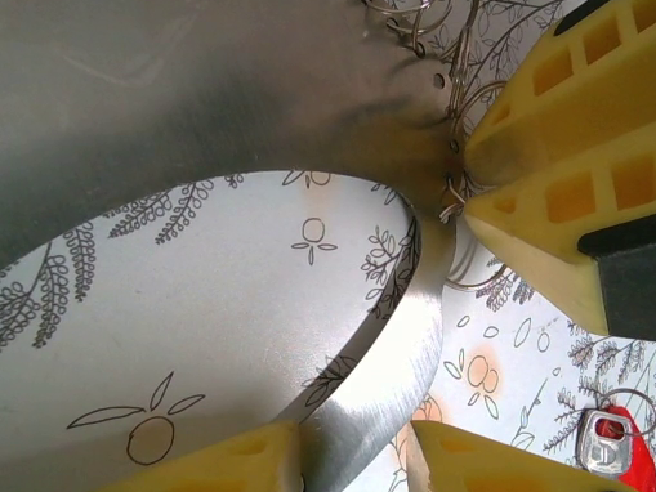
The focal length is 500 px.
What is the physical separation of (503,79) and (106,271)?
0.13 metres

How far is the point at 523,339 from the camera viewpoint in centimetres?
15.0

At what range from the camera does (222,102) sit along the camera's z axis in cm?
10.2

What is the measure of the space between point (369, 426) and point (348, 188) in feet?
0.18

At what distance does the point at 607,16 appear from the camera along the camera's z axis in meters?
0.11

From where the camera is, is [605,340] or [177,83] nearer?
[177,83]

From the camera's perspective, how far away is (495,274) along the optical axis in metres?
0.14

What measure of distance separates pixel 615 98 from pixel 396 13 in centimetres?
5.8

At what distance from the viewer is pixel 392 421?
0.12 m

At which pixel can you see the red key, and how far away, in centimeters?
[625, 454], 16.8 centimeters

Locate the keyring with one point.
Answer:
(465, 47)

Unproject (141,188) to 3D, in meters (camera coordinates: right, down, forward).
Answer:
(-0.034, -0.010, 0.092)

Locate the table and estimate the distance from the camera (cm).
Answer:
[184,336], 9.4 cm

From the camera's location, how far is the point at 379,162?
0.405 feet

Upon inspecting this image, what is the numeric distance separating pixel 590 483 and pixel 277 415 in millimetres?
60

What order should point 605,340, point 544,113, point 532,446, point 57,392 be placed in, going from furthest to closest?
point 605,340 → point 532,446 → point 544,113 → point 57,392

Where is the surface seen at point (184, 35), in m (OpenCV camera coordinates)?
(-0.028, -0.041, 0.099)

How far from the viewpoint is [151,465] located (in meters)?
0.09

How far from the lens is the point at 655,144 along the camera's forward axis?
88mm

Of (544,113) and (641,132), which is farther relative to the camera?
(544,113)
